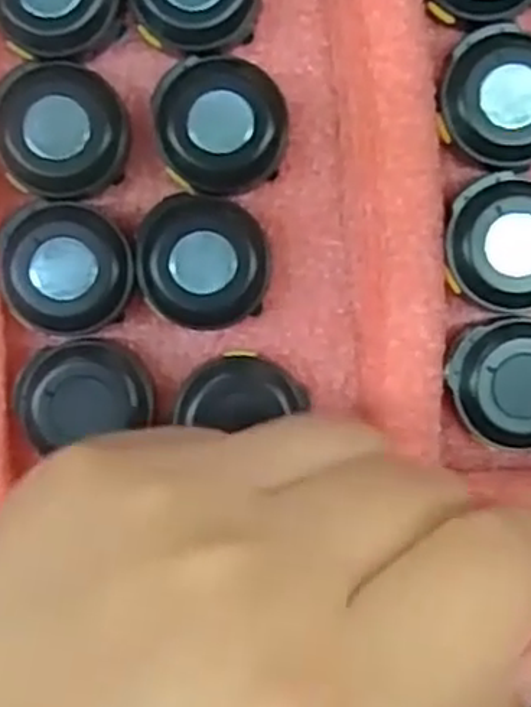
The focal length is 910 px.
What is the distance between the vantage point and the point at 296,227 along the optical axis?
210mm

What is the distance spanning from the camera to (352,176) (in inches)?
8.16

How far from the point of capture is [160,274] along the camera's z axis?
20.1 centimetres

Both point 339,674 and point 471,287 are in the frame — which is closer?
point 339,674

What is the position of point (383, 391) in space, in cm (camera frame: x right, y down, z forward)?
(2.6, 0.8, 20.3)

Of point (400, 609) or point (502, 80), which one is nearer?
point (400, 609)

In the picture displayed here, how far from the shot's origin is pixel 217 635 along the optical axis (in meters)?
0.122

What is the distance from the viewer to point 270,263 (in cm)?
21.1

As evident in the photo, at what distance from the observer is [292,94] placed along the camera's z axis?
0.208 meters

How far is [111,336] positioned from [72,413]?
0.84 inches

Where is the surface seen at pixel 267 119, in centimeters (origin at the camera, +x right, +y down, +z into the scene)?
(0.0, -5.2, 19.9)

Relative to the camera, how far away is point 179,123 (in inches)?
7.84

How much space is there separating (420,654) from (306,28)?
142 mm

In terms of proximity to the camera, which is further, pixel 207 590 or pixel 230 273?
pixel 230 273

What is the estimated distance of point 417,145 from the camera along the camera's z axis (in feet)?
0.654

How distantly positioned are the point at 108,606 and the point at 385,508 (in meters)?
0.045

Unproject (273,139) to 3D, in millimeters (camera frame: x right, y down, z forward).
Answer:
(2, -47, 200)

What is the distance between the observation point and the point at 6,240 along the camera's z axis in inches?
7.92

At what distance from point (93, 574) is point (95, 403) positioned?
0.241 ft

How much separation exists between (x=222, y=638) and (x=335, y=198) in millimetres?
116
